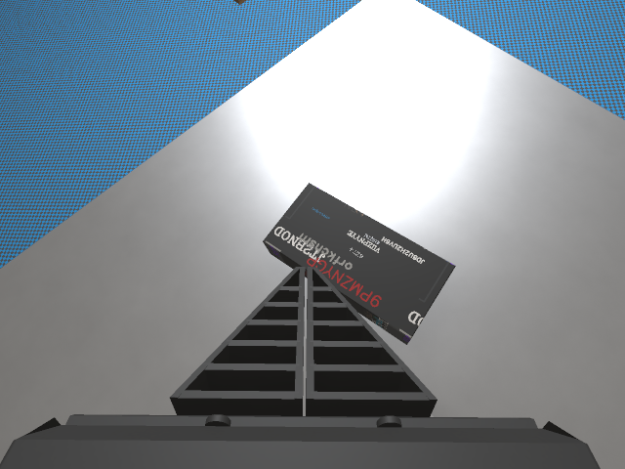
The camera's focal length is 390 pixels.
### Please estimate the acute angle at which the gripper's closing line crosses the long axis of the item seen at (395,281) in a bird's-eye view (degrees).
35 degrees

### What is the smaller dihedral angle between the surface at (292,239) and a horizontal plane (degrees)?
0 degrees

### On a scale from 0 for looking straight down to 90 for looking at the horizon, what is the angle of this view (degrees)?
24 degrees

